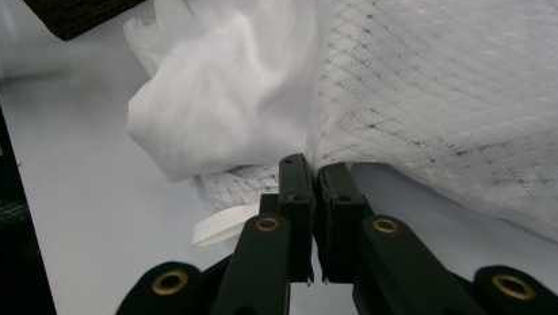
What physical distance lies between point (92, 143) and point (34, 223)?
65 millimetres

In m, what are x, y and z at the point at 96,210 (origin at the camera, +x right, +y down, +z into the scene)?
(-0.117, 0.034, 0.189)

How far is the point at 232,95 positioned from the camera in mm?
139

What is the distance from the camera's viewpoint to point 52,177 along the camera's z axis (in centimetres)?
21.2

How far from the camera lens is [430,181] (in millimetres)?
108

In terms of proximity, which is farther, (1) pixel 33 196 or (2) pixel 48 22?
(2) pixel 48 22

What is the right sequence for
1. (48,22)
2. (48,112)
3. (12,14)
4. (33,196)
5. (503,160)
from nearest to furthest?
(503,160)
(33,196)
(48,112)
(48,22)
(12,14)

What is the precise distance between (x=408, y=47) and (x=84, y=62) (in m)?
0.311

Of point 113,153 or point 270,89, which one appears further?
point 113,153

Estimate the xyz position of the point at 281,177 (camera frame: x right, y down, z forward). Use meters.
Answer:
(0.001, 0.006, 0.090)

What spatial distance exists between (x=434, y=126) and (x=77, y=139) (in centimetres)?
24.8

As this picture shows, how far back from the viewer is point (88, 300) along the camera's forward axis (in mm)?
156

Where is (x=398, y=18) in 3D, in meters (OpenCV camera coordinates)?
(0.042, -0.049, 0.102)

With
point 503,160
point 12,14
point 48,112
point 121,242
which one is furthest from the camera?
point 12,14

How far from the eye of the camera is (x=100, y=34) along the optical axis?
1.045 feet

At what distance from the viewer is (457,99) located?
3.93 inches

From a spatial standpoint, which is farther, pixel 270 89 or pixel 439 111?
pixel 270 89

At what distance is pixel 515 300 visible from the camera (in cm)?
5.0

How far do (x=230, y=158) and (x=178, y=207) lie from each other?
0.059m

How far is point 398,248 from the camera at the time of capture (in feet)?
0.202

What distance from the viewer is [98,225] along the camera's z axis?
182mm

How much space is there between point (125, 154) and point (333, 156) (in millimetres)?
170
